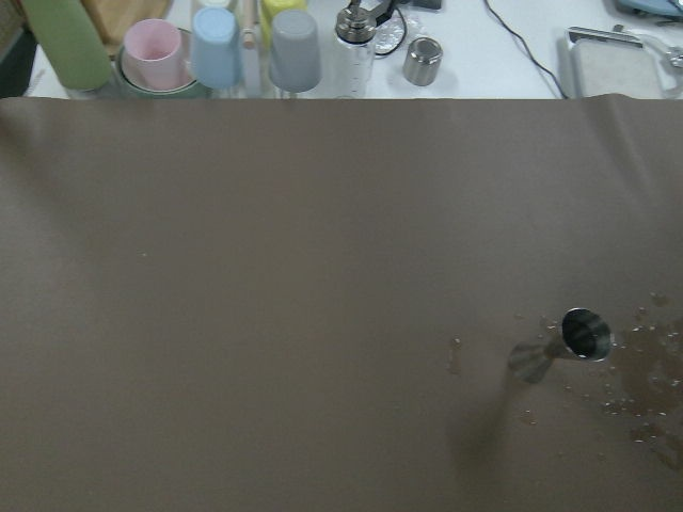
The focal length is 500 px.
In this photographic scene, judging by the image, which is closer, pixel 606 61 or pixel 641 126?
pixel 641 126

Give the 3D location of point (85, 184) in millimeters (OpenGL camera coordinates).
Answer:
(-298, 87, -578)

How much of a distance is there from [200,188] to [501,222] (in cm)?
35.5

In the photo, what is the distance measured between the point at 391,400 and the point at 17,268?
420mm

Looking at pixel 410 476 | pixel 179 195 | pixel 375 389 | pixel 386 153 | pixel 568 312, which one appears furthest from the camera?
pixel 386 153

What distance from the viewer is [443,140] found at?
62.7cm

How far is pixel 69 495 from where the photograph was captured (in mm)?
446

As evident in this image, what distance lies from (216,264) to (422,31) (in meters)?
0.556

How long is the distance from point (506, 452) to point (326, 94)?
502mm

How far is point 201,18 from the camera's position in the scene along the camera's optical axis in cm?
59.2

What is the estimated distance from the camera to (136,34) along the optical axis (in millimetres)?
656

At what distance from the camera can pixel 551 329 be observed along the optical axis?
53.2cm

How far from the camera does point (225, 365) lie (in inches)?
19.72

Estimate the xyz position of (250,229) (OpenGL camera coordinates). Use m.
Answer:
(-0.104, 0.033, -0.564)

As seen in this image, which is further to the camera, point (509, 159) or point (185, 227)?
point (509, 159)

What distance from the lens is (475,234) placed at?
0.575m

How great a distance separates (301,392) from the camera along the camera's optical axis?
1.620ft

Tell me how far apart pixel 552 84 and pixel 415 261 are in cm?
46.5

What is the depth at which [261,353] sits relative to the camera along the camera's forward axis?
1.664ft

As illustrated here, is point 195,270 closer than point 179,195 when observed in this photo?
Yes

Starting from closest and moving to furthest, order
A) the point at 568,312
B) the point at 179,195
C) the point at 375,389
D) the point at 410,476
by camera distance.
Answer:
the point at 410,476 → the point at 375,389 → the point at 568,312 → the point at 179,195

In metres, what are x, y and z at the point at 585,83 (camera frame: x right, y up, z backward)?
(0.387, 0.279, -0.789)

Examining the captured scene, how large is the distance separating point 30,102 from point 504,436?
26.66 inches
